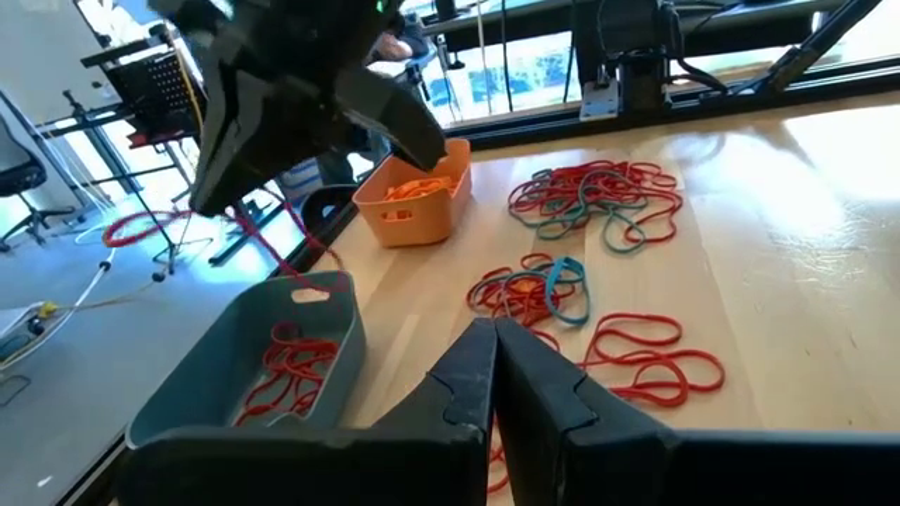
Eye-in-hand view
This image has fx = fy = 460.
[request] For alignment with the slate blue basket at (198, 398), how much vertical motion in the tool frame does the gripper need?
[reply] down by 140 millimetres
[request] Is the slate blue basket at (198, 398) found on the right side of the jaws from the camera's view? Reply YES or NO.
[reply] NO
[request] I need to line up with the orange basket at (414, 219). How far sideways?
[reply] left by 51 millimetres
